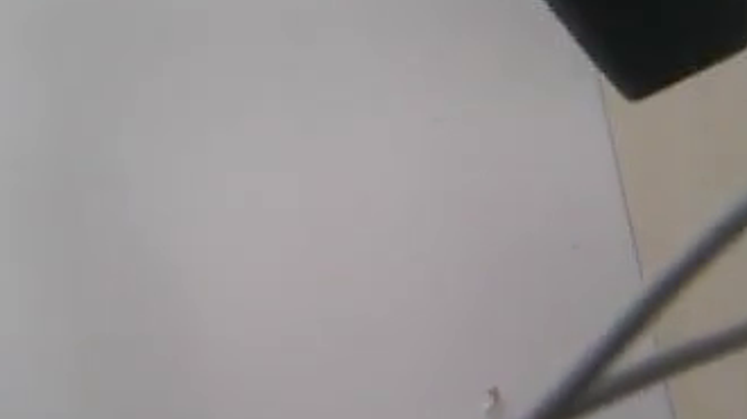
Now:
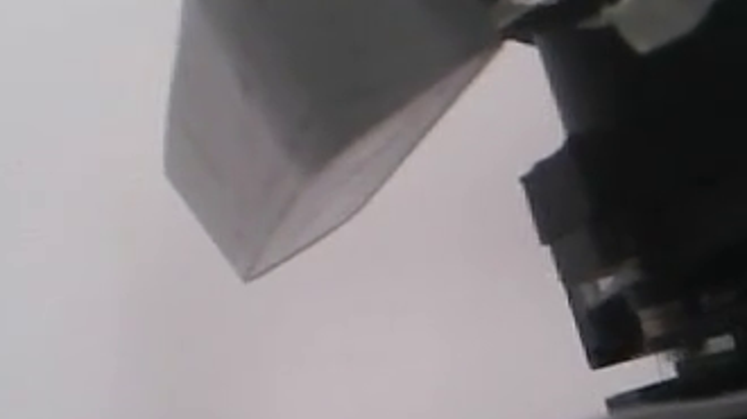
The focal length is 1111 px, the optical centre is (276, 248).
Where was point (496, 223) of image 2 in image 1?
[445, 0]
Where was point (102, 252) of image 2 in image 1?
[28, 48]
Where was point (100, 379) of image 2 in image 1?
[37, 182]
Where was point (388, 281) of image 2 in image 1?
[333, 67]
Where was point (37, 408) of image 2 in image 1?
out of view
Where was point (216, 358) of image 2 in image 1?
[157, 156]
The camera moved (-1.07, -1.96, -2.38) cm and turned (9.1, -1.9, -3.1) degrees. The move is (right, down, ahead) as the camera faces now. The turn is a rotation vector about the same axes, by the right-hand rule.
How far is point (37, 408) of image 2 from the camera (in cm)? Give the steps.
Match in image 1: out of view, so can't triangulate
Depth by eye ≈ 61.7 cm
